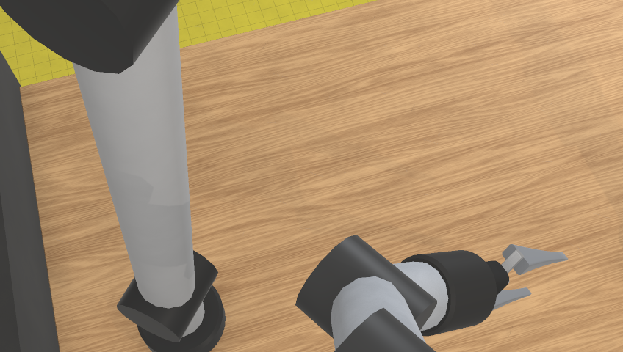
Tell me the distance between the camera and pixel (242, 232). In inches, please. Round it. Say it as you would aloud.
Answer:
thirty-nine inches
checking depth order, pixel (267, 6) or pixel (180, 343) nearer the camera?
Answer:
pixel (180, 343)
Which is farther out, pixel (468, 111) or pixel (200, 321)?
Answer:
pixel (468, 111)
What is the distance between the camera and pixel (196, 266), in inches? Round it. Say it as you would aloud.
Answer:
thirty-two inches
distance from pixel (468, 111) to pixel (267, 6), in inches? Round it. Say it as you would aloud.
Answer:
fifty-five inches
Distance of pixel (134, 342) from the lens, in inches? Round it. Say it as you would aloud.
Answer:
thirty-six inches
